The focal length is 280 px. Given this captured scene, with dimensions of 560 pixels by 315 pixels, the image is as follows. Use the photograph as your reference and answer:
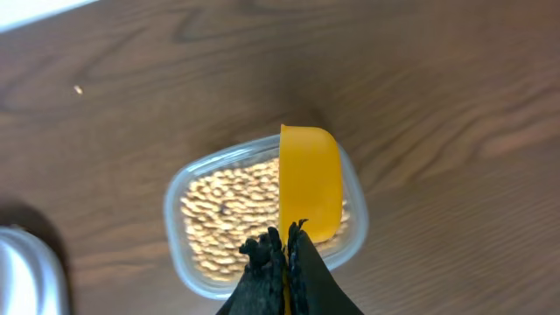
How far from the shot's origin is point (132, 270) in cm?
29.8

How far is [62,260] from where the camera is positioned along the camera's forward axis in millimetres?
304

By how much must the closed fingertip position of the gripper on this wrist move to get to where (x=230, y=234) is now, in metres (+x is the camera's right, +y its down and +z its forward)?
(-0.041, 0.035, 0.155)

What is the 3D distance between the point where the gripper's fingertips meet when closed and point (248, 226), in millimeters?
164

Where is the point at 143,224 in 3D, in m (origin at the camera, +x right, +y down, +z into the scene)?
(-0.146, 0.075, 0.308)

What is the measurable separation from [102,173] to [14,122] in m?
0.137

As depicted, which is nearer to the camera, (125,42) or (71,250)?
(71,250)

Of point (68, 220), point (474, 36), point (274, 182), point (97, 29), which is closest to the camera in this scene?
point (274, 182)

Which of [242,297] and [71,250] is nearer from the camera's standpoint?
[242,297]

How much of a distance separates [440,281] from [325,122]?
0.657 ft

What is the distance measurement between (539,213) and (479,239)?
68 millimetres

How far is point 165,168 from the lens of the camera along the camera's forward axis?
32.0 cm

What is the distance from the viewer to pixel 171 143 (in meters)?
0.326

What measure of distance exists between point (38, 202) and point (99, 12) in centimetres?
25.0

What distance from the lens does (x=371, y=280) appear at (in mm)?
283

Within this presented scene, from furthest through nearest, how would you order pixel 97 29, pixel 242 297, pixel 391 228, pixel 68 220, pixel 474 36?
pixel 97 29, pixel 474 36, pixel 68 220, pixel 391 228, pixel 242 297

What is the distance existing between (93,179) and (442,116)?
402 mm

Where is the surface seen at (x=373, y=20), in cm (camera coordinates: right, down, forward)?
(11.8, -16.7, 34.9)

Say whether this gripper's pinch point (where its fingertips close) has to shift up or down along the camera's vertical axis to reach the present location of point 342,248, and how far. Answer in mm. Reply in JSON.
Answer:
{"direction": "down", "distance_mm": 39}

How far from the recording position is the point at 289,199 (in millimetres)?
124

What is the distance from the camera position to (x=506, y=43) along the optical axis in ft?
1.093

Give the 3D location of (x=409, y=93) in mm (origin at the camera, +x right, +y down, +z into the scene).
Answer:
(151, -72, 325)

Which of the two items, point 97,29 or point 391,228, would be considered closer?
point 391,228

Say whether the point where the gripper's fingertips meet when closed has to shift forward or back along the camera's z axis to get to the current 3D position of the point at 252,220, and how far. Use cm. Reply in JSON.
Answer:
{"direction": "forward", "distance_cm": 16.0}

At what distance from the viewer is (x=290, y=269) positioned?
0.241 feet

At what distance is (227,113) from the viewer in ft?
1.084

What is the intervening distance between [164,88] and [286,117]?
15.3 cm
